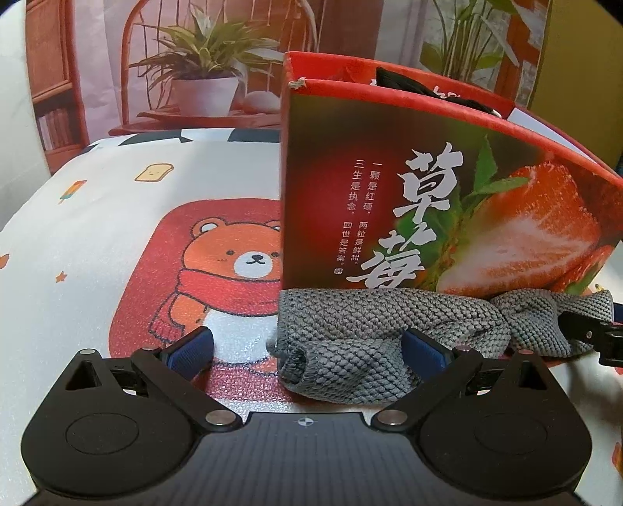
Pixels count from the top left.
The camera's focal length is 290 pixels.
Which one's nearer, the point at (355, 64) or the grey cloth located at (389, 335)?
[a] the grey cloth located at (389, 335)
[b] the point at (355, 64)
[a] the grey cloth located at (389, 335)
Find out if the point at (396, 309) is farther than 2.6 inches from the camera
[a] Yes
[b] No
[a] Yes
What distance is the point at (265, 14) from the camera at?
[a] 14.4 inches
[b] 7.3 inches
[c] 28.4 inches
[a] 14.4 inches
